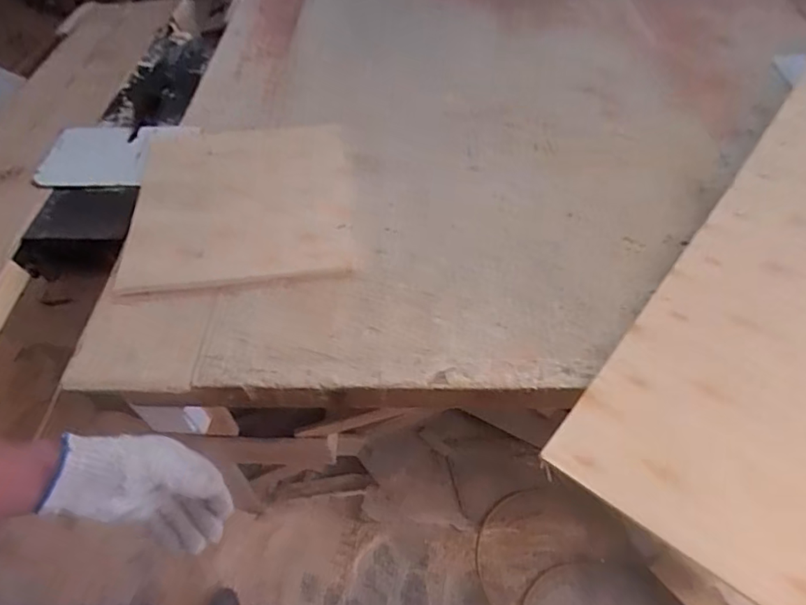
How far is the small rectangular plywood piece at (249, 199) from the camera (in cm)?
86.4
